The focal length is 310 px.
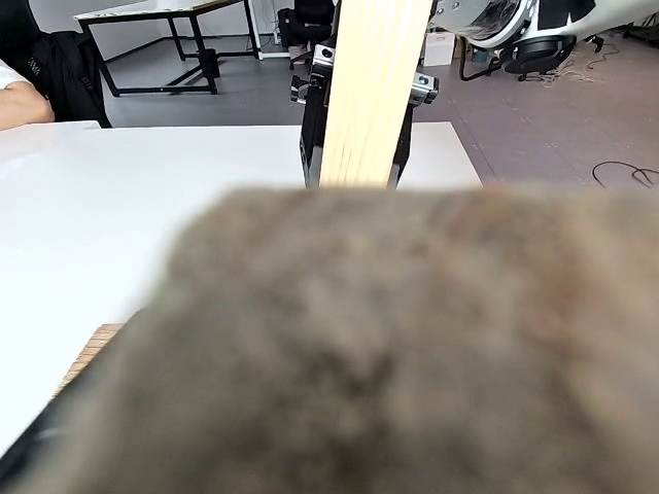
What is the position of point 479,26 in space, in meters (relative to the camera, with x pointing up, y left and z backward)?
(0.218, -0.128, -0.282)

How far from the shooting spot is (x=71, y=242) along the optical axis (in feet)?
1.150

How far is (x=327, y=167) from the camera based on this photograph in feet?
0.510

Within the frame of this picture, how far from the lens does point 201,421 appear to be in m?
0.069

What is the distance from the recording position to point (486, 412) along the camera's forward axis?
71mm

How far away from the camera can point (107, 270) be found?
12.62 inches

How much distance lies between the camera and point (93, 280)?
31.0 cm

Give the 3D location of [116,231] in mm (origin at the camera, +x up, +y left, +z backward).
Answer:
(41, 258, -365)

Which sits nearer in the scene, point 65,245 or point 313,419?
point 313,419

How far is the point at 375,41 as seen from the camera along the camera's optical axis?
0.124 m

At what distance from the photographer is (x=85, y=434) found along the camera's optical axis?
71 mm

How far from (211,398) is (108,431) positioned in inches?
0.92

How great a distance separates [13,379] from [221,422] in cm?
28.0

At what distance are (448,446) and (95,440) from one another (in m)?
0.077

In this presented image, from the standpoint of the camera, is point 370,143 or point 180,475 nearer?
point 180,475

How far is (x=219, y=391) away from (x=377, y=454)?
3.9cm

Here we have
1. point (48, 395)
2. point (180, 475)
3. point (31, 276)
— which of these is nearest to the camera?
point (180, 475)

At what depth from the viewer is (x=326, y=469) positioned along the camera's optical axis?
61 millimetres

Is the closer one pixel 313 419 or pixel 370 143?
pixel 313 419

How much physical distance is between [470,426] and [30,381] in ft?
1.028

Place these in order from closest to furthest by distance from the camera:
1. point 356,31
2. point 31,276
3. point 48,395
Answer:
1. point 356,31
2. point 48,395
3. point 31,276

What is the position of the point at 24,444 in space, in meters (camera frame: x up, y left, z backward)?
(-0.044, 0.077, -0.075)
